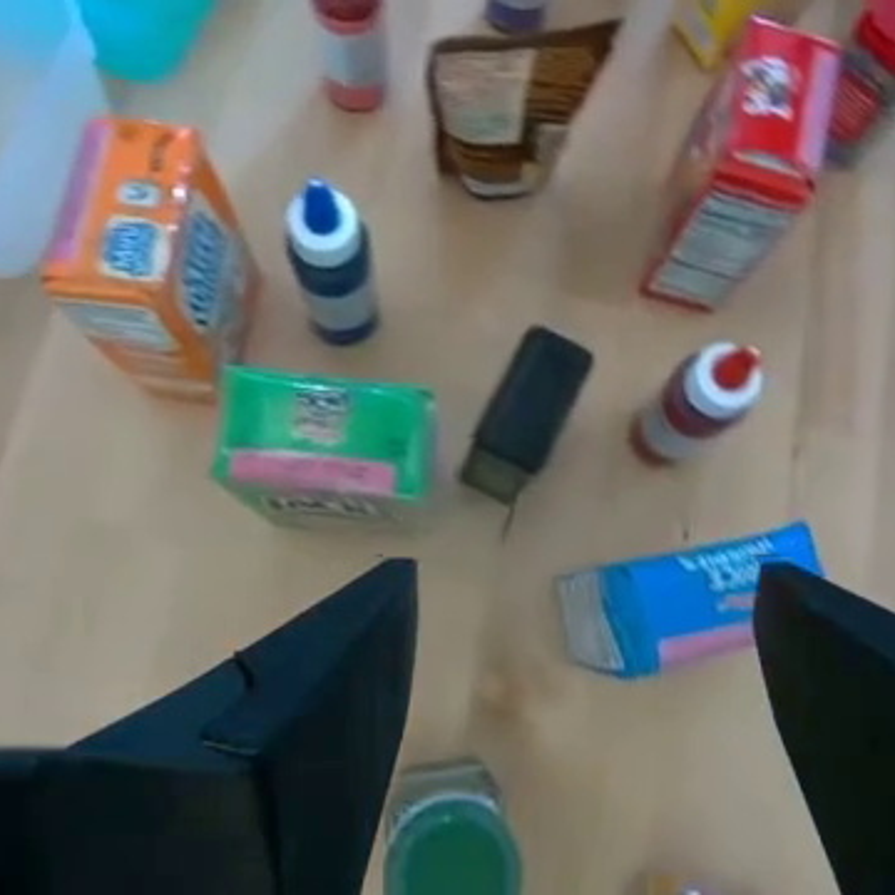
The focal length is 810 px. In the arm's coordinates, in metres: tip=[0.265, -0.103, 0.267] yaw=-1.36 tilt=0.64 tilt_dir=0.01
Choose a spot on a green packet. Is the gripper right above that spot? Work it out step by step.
Green packet: at (329, 438)
Spot straight below the gripper: (448, 658)
Offset right in the image ~ -0.048 m
Offset up in the image ~ 0.067 m
Image right, in the arm's axes = (cos(yaw), sin(yaw)) = (cos(-1.36), sin(-1.36)) = (0.209, -0.978)
Image up, in the arm's axes = (-sin(yaw), cos(yaw)) = (0.978, 0.209)
Move = offset right * image right + offset up * image up = -0.048 * (0.209, -0.978) + 0.067 * (0.978, 0.209) = (0.055, 0.061) m
Target = tip + move = (0.265, -0.103) + (0.055, 0.061) = (0.320, -0.042) m
Distance to move = sqrt(0.055**2 + 0.061**2) = 0.082 m
Lined up (within 0.02 m)? 0.082 >= 0.02, so no
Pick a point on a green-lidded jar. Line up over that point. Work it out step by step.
Green-lidded jar: at (448, 841)
Spot straight below the gripper: (448, 658)
Offset right in the image ~ -0.006 m
Offset up in the image ~ -0.060 m
Image right, in the arm's axes = (cos(yaw), sin(yaw)) = (cos(-1.36), sin(-1.36)) = (0.209, -0.978)
Image up, in the arm's axes = (-sin(yaw), cos(yaw)) = (0.978, 0.209)
Move = offset right * image right + offset up * image up = -0.006 * (0.209, -0.978) + (-0.060) * (0.978, 0.209) = (-0.060, -0.007) m
Target = tip + move = (0.265, -0.103) + (-0.060, -0.007) = (0.205, -0.110) m
Distance to move = sqrt((-0.060)**2 + (-0.007)**2) = 0.060 m
Already lined up (within 0.02 m)? 0.060 >= 0.02, so no
